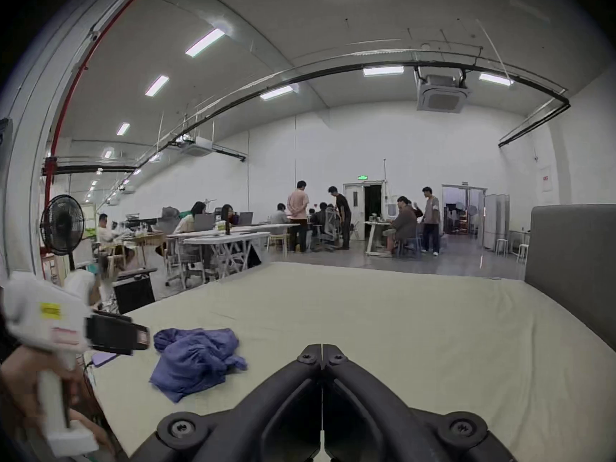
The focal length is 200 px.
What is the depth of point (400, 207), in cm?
402.3
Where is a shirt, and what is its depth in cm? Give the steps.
Location: (298, 201)
Edges: (298, 188), (298, 219)
Apparent size = 219 - 188 = 31 px
Real size: about 70.8 cm
Distance = focal length * real size / apparent size = 200 * 70.8 / 31 = 456.8 cm
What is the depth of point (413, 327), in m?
0.616
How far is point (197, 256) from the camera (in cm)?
246.7
